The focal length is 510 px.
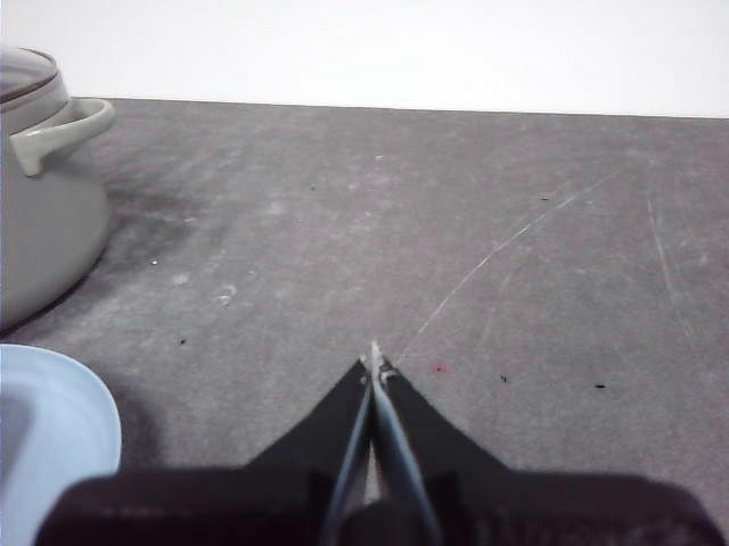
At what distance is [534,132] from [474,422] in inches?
18.90

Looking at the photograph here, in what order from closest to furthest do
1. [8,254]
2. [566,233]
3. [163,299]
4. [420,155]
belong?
[8,254] < [163,299] < [566,233] < [420,155]

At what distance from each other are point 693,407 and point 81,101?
41.0 centimetres

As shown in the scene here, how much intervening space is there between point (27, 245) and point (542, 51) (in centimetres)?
62.2

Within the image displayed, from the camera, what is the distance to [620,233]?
0.430 metres

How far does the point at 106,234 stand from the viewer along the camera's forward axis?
0.376 meters

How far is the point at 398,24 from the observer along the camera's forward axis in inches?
26.65

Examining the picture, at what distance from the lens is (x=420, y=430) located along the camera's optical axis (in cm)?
9.1

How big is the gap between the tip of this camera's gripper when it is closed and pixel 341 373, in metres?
0.167

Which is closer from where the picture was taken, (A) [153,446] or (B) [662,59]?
(A) [153,446]

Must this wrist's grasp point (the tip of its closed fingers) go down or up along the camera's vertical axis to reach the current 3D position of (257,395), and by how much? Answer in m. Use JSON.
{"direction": "down", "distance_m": 0.042}

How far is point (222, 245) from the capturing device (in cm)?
41.8

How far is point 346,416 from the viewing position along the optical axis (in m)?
0.096

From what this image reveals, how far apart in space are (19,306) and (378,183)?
32.3 centimetres

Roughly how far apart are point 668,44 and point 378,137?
38.0 centimetres

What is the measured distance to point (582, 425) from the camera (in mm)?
265

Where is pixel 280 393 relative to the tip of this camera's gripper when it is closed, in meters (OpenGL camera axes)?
(-0.051, -0.042, -0.151)

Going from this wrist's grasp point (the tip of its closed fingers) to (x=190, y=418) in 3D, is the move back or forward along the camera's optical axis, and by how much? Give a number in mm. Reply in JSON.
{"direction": "forward", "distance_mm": 136}

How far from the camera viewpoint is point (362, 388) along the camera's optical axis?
10.8 centimetres

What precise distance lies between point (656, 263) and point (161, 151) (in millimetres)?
518

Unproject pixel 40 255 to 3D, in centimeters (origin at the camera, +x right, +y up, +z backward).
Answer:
(-20.0, 1.0, -30.9)

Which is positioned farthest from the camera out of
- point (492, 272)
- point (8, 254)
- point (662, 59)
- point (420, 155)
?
point (662, 59)

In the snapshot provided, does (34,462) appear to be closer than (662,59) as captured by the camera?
Yes

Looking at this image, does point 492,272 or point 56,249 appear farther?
point 492,272

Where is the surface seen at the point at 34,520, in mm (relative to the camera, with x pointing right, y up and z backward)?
(-143, -105, -216)

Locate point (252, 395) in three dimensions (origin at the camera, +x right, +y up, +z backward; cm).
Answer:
(-6.7, -6.8, -28.3)

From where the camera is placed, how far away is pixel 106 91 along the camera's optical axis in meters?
0.783
